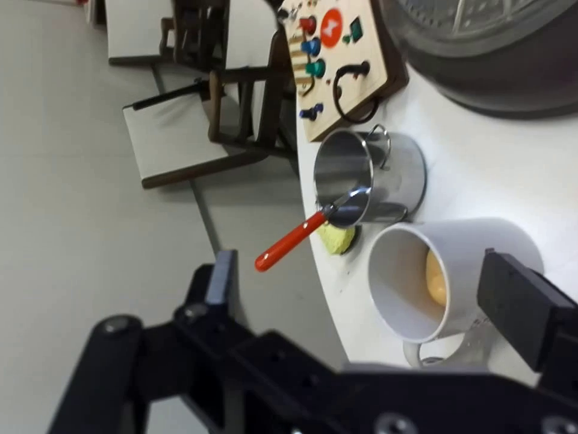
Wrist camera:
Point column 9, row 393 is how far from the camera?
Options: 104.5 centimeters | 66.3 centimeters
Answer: 104.5 centimeters
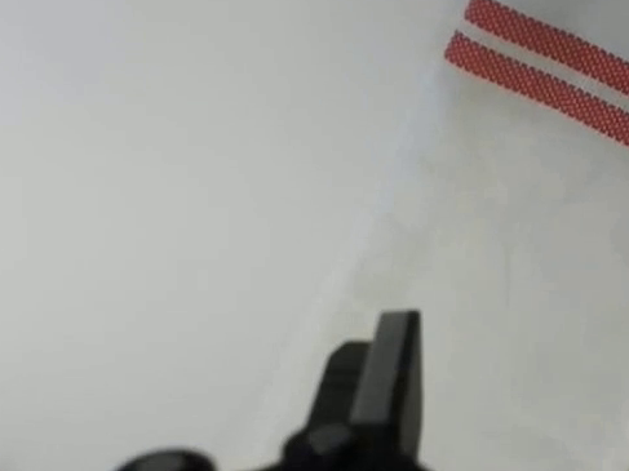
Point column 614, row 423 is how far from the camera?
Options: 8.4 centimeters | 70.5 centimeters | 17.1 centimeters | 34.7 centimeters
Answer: 34.7 centimeters
